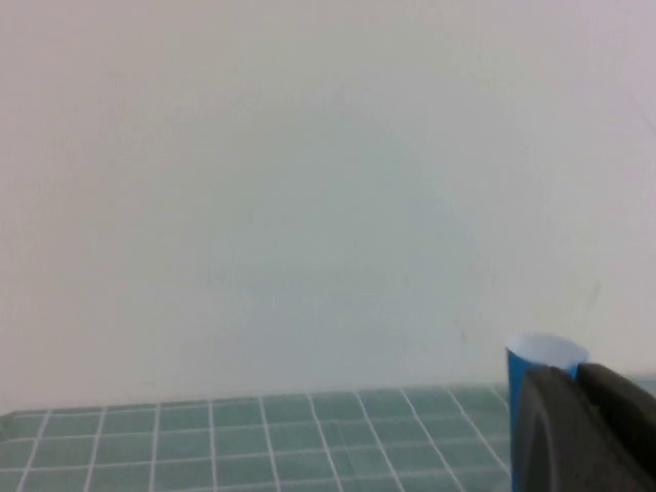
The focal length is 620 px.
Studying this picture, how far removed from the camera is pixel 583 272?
2.187 ft

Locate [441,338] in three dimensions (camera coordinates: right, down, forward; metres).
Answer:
(0.116, 0.092, 0.654)

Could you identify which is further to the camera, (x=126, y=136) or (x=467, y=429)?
(x=467, y=429)

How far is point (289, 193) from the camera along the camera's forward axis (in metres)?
0.574

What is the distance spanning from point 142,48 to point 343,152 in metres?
0.191

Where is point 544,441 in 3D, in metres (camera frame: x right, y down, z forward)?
(0.032, 0.029, 0.095)

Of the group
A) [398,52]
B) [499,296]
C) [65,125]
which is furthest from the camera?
[499,296]

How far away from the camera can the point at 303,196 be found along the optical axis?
0.578 metres

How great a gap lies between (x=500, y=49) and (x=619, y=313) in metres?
0.321

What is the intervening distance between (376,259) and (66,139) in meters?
0.298

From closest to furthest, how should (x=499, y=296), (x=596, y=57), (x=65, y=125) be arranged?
(x=65, y=125) < (x=596, y=57) < (x=499, y=296)

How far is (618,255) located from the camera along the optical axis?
67.0 cm

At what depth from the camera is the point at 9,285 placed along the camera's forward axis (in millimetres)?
549

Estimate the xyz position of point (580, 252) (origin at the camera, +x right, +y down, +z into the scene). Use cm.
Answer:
(26.2, 0.1, 65.9)

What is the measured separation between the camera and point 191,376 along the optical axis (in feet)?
1.996

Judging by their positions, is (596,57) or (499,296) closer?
(596,57)

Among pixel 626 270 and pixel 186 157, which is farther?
pixel 626 270

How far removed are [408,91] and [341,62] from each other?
68 millimetres

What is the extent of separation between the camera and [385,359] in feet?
2.124

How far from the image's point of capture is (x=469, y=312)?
65.2 centimetres

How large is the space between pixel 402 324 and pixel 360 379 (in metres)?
0.073

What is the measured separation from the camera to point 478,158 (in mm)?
604

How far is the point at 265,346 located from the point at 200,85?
10.02 inches
